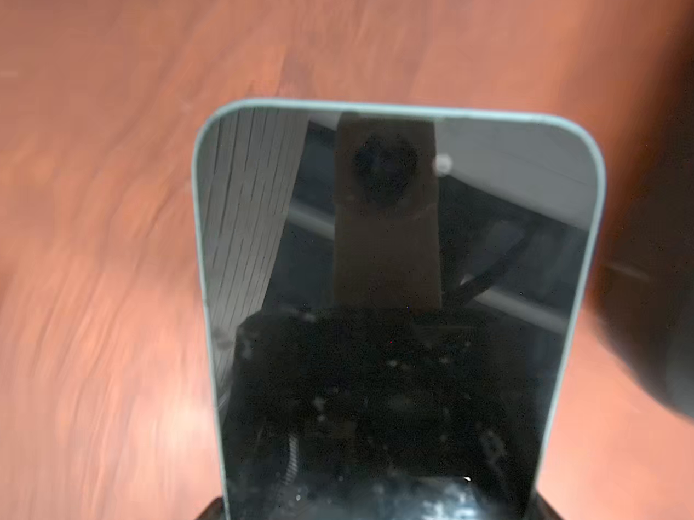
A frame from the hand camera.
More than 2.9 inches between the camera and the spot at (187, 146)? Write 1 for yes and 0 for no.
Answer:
1
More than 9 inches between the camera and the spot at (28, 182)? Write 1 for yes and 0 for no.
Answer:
0
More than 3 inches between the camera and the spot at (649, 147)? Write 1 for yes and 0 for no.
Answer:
1
